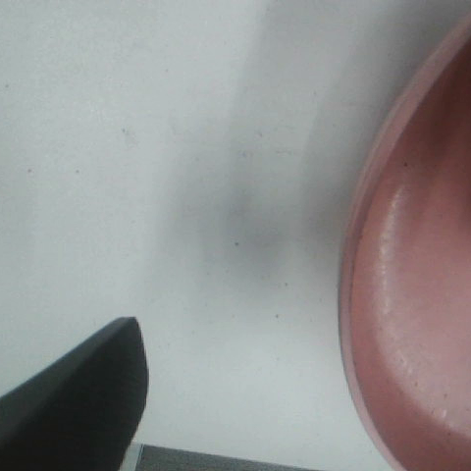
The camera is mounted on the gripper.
1. Need depth of the pink plate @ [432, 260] from the camera. Answer in inches. Round it. Answer in JSON.
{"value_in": 6}
2. left or right of the gripper, the pink plate? Answer in JSON.
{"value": "right"}
